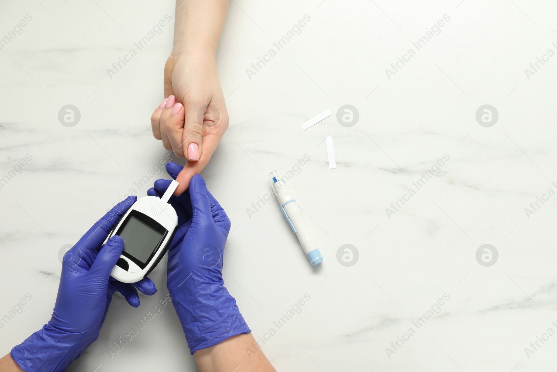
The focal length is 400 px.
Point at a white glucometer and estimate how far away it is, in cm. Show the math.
Location: (144, 235)
Edges: (124, 282), (172, 181)
Apparent size = sqrt((172 - 124)**2 + (282 - 181)**2) = 112 px
Real size ~ 11.2 cm
Depth = focal length * real size / apparent size = 400 * 11.2 / 112 = 40.0 cm
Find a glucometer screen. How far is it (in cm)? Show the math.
Location: (141, 236)
Edges: (135, 211), (145, 263)
Apparent size = sqrt((145 - 135)**2 + (263 - 211)**2) = 53 px
Real size ~ 5.3 cm
Depth = focal length * real size / apparent size = 400 * 5.3 / 53 = 40.0 cm
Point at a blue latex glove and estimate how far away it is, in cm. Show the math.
Location: (199, 266)
Edges: (178, 164), (213, 345)
Apparent size = sqrt((213 - 178)**2 + (345 - 164)**2) = 184 px
Real size ~ 19.2 cm
Depth = focal length * real size / apparent size = 400 * 19.2 / 184 = 41.7 cm
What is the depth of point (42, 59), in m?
0.489
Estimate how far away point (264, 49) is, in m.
0.482
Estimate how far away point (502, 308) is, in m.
0.444
